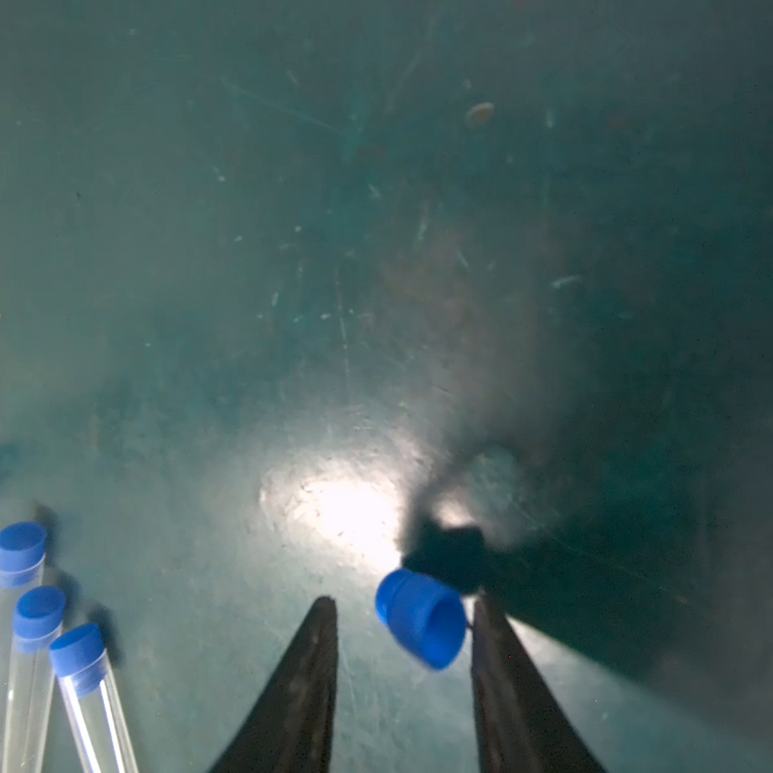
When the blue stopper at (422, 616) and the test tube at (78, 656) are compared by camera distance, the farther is the test tube.
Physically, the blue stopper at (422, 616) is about 0.8 inches in length.
